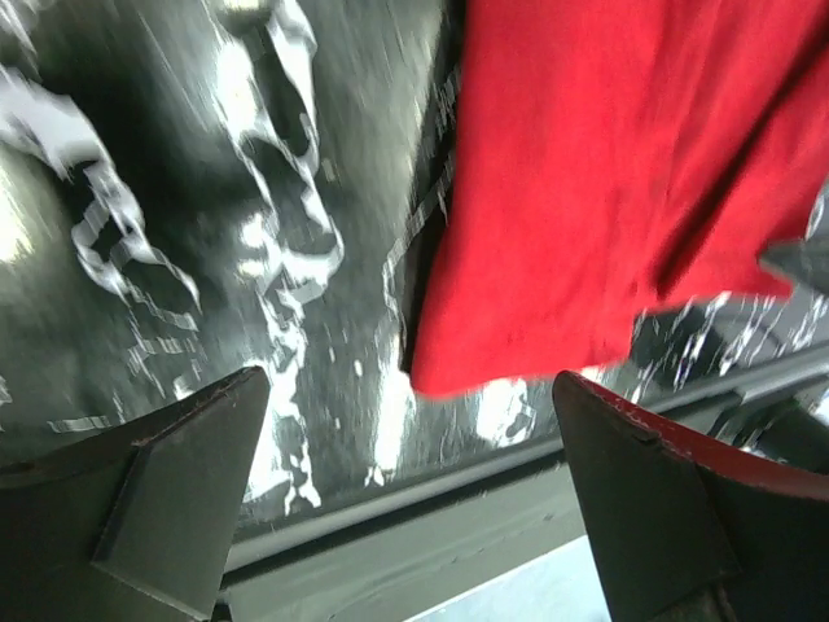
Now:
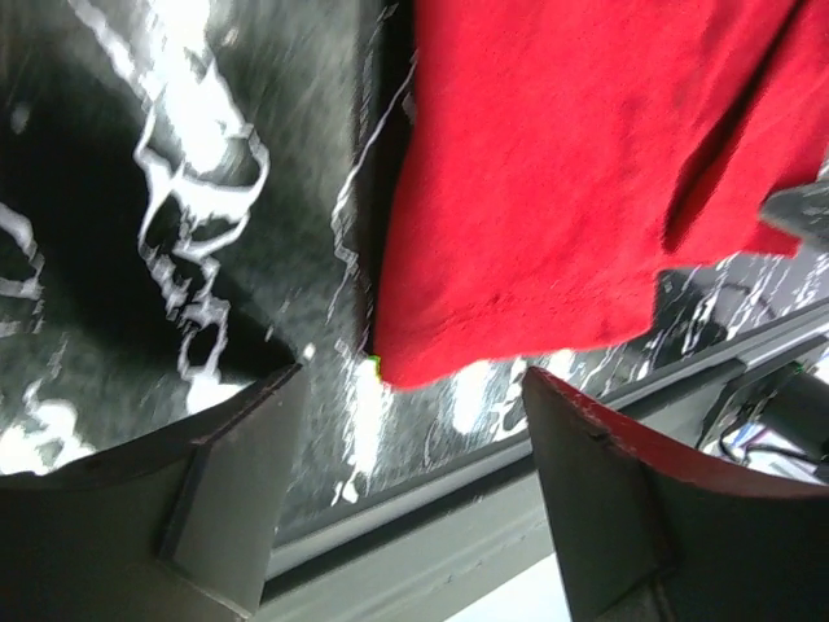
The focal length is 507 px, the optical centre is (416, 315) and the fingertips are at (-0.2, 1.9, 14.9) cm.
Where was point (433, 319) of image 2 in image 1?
[458, 347]
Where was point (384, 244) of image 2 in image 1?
[419, 295]
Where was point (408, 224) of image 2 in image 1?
[443, 280]
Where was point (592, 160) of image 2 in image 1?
[586, 235]
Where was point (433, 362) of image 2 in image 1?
[455, 378]
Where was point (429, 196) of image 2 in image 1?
[460, 261]
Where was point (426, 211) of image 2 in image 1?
[458, 271]
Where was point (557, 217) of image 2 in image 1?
[559, 277]
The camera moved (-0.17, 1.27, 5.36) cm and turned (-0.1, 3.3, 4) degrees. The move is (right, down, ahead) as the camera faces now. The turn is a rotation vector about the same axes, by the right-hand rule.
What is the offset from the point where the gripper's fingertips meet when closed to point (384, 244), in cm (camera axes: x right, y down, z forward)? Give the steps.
Match in image 1: (419, 295)
Lens distortion: small
Corrected for the turn = (419, 295) rotated by (0.1, -3.3, -4) degrees = (388, 295)
Shift in y = 295 - 244 = 51 px
Pixels from centre = 295 - 315 = -20 px
Depth = (focal length * move down - pixels from centre * move ahead) / shift = (507 * 1.27 - (-20) * 5.36) / 51 = (643.89 - (-107.2)) / 51 = 751.09 / 51 = 14.7 cm
Right of the camera = (x - centre x) * depth / focal length = (384 - 416) * 14.7 / 507 = -0.9 cm
Down from the camera = (y - centre y) * depth / focal length = (244 - 315) * 14.7 / 507 = -2.1 cm
From the fingertips = (right, down, depth) - fingertips = (-0.9, -2.1, 14.7) - (-0.2, 1.9, 14.9) = (-0.7, -4.0, -0.2) cm
Between the fingers? no
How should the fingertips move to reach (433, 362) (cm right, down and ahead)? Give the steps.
Match in image 1: (455, 378)
Lens distortion: small, but the shift is too small to rely on once the turn is undone
Depth by eye ~ 16.2 cm
Right of the camera = (x - centre x) * depth / focal length = (433 - 416) * 16.2 / 507 = 0.5 cm
Down from the camera = (y - centre y) * depth / focal length = (362 - 315) * 16.2 / 507 = 1.5 cm
From the fingertips = (right, down, depth) - fingertips = (0.5, 1.5, 16.2) - (-0.2, 1.9, 14.9) = (0.7, -0.4, 1.3) cm
Between the fingers? maybe
